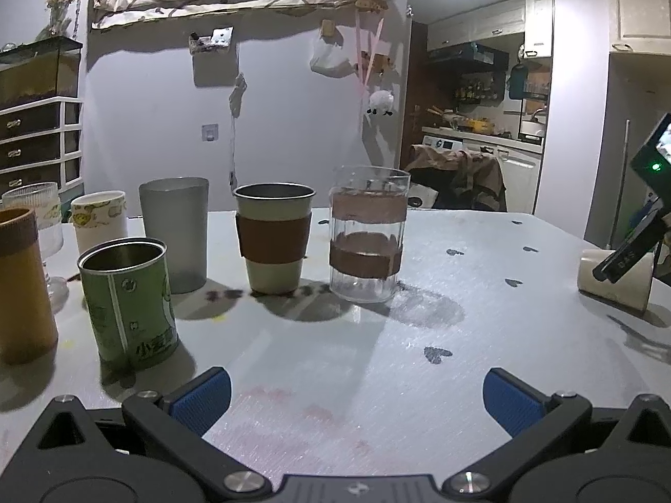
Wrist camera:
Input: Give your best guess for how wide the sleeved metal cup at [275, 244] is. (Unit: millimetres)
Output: 71 mm
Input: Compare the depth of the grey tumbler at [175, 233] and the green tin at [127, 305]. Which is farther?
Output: the grey tumbler
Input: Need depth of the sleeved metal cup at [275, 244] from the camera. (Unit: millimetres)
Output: 368 mm
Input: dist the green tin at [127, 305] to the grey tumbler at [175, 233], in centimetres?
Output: 13.3 cm
